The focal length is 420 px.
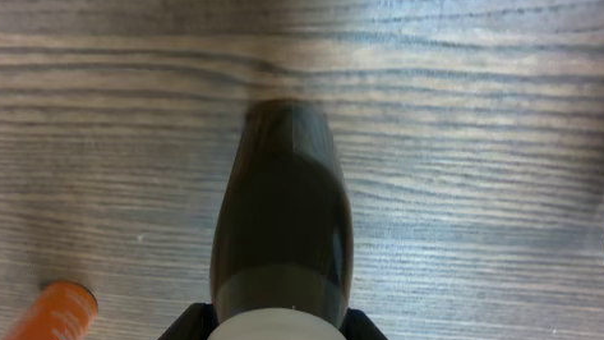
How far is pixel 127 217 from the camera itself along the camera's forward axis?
0.171m

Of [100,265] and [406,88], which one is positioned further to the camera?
[100,265]

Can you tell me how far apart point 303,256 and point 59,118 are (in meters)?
0.117

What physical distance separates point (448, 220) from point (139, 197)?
0.407 feet

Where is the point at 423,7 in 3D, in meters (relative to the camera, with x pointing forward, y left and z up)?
(0.134, -0.038, 0.051)

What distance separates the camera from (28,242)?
0.178 metres

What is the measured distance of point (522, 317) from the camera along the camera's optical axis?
0.184 m

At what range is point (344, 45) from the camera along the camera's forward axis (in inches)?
5.47

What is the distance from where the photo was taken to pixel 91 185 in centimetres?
16.5

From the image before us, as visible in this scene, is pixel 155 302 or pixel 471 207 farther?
pixel 155 302

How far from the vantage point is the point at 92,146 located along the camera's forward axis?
0.515 feet

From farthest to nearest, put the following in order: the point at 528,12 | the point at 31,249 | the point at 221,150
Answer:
1. the point at 31,249
2. the point at 221,150
3. the point at 528,12

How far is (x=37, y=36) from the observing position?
5.52 inches

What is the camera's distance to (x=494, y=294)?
18.0 cm

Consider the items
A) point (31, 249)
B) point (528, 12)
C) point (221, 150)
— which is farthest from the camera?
point (31, 249)

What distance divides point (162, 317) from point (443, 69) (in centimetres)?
16.3

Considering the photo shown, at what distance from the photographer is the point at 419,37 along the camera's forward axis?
13.8cm

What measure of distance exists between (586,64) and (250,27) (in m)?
0.109

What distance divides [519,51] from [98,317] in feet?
0.690

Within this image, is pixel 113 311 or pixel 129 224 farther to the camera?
pixel 113 311

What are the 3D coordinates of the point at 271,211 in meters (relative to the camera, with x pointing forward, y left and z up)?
(0.101, 0.008, -0.010)

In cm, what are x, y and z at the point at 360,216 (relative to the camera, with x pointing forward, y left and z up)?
(16.6, -2.3, -1.9)
